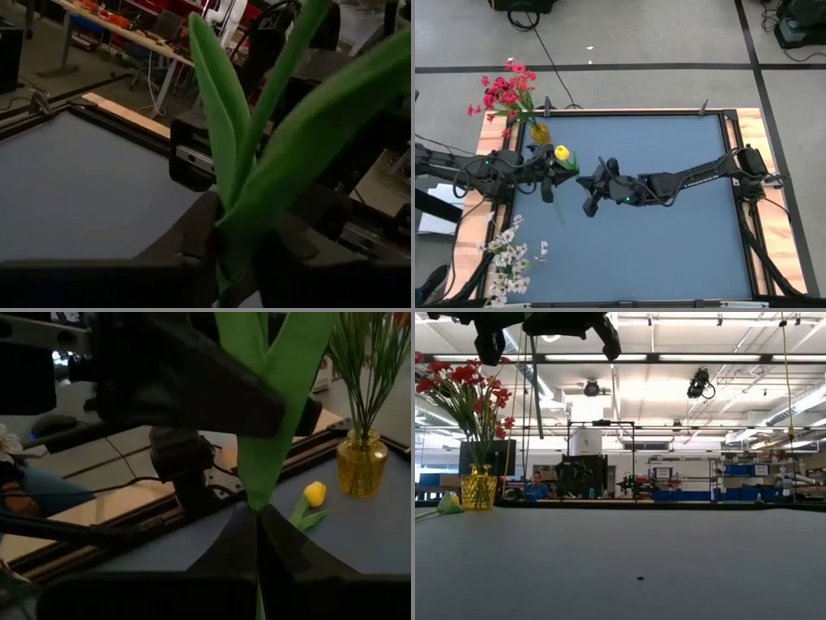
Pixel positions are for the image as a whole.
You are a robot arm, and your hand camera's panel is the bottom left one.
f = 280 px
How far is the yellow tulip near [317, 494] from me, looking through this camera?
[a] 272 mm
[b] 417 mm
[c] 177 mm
[b] 417 mm
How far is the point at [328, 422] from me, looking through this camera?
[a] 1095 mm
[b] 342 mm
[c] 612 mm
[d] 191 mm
[c] 612 mm
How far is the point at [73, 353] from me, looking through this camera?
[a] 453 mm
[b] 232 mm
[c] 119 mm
[c] 119 mm
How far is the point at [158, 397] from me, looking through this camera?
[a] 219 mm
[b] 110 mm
[b] 110 mm
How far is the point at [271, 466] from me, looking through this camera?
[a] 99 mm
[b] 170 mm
[a] 99 mm
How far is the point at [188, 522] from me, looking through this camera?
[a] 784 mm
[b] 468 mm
[b] 468 mm
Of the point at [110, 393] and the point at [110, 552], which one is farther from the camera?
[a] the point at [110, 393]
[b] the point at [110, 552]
[b] the point at [110, 552]
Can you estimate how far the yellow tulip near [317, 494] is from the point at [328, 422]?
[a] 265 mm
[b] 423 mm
[a] 265 mm
